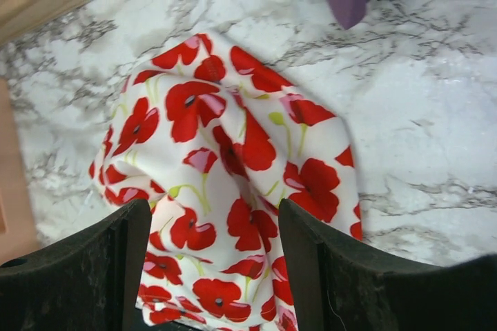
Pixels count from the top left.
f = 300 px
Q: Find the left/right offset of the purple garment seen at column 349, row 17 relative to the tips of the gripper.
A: Just about 8.8 centimetres to the right.
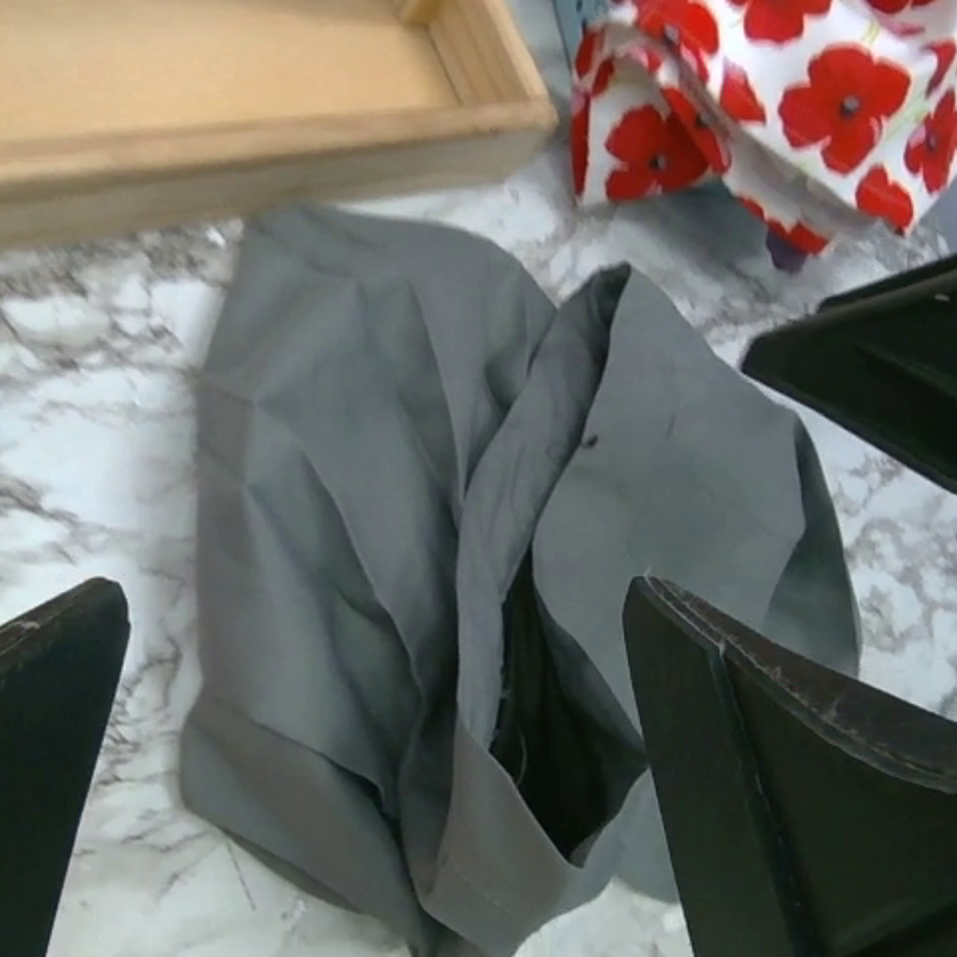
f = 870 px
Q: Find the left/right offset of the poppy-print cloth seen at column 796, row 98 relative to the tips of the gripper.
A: Just about 20.5 centimetres to the right.
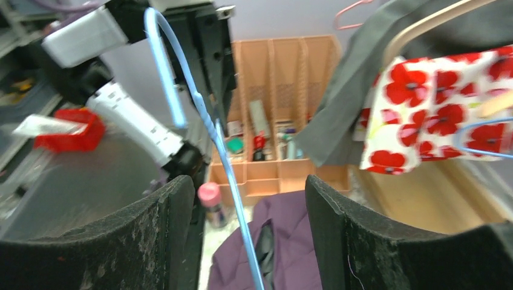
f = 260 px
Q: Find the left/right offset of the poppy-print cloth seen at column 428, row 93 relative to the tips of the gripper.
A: Just about 23.6 centimetres to the right.
